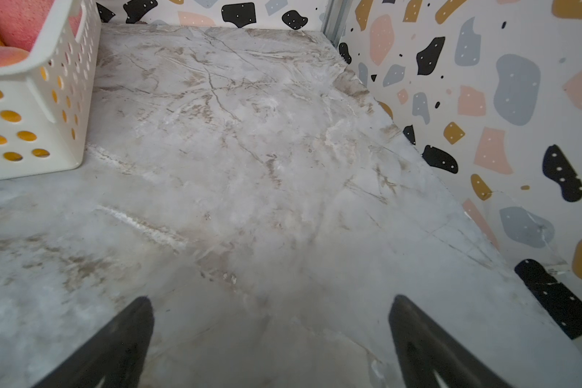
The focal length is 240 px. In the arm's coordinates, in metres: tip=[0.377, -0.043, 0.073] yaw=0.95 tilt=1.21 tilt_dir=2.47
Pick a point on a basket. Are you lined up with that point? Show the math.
Basket: pixel (3, 123)
Where the gripper would land if lowered straight down: (259, 341)
Offset right in the image ≈ -0.157 m
Offset up in the image ≈ 0.085 m
Image right, in the arm's axes = (cos(yaw), sin(yaw)) = (cos(0.95), sin(0.95)) = (0.582, 0.813)
Image up, in the arm's axes = (-sin(yaw), cos(yaw)) = (-0.813, 0.582)
Move = offset right · image right + offset up · image up = -0.157 · (0.582, 0.813) + 0.085 · (-0.813, 0.582) = (-0.160, -0.078) m
Goal = tip + move = (0.377, -0.043) + (-0.160, -0.078) = (0.217, -0.121) m
Distance to move = √((-0.160)² + (-0.078)²) = 0.178 m
Lined up (within 0.02 m)? 0.178 ≥ 0.02, so no
